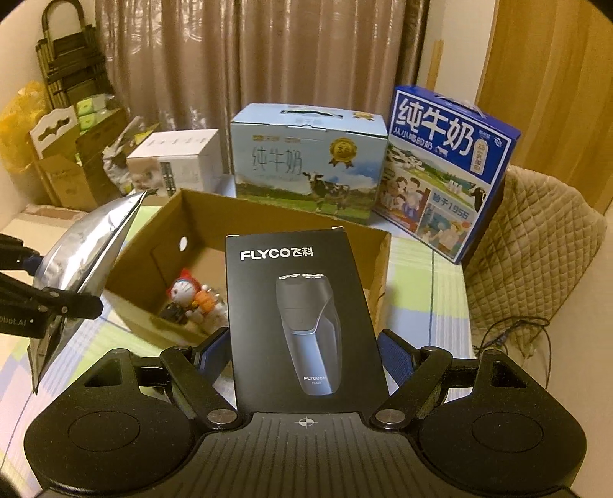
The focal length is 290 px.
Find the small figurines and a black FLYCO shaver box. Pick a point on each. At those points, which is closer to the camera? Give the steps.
Small figurines: pixel (192, 299), depth ≈ 35.9 cm
Black FLYCO shaver box: pixel (303, 318), depth ≈ 12.7 cm
Comparison: 12.7 < 35.9
Answer: black FLYCO shaver box
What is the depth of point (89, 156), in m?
0.857
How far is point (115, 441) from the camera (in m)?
0.041
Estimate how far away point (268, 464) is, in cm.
4.3
